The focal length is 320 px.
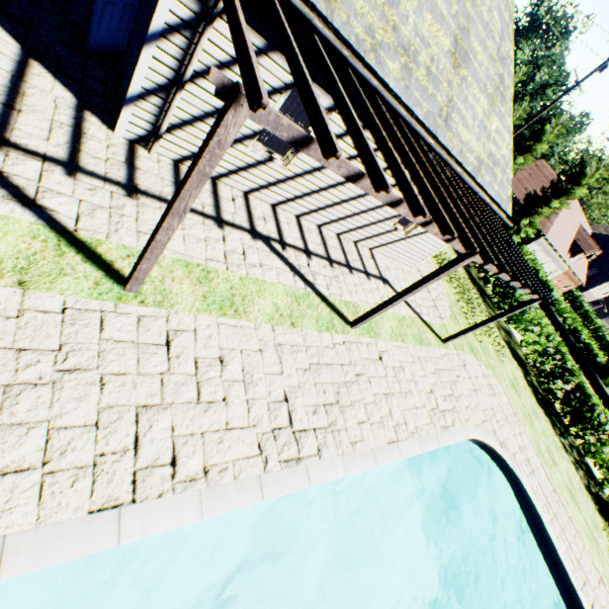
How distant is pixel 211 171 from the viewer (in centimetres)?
298

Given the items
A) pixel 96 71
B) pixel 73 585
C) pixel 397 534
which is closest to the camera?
pixel 73 585

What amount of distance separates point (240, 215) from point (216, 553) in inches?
256

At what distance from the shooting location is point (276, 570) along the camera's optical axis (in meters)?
6.25

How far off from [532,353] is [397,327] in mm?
12188

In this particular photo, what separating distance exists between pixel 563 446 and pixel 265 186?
1619cm

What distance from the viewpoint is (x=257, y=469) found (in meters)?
4.25

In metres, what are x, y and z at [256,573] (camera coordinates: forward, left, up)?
(5.97, 0.91, -5.13)

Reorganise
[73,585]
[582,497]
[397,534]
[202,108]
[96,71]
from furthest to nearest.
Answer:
[582,497] > [397,534] > [96,71] > [202,108] > [73,585]

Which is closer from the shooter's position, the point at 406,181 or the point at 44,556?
the point at 44,556

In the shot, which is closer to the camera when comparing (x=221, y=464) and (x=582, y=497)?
(x=221, y=464)

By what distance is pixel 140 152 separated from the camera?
18.9 feet

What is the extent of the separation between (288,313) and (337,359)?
1.41 meters

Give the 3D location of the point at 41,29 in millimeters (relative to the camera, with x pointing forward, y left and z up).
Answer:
(5652, 4718, 4927)

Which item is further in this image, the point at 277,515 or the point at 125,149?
the point at 277,515

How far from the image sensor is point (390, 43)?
549cm

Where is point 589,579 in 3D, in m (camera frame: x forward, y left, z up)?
(9.08, -8.16, -7.88)

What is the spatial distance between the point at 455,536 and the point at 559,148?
48549mm

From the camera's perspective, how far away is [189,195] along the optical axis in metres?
3.16

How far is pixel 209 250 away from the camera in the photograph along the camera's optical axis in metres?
5.67

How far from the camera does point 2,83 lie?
15.1ft

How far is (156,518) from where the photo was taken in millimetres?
3242

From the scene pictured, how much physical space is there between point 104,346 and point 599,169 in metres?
40.6
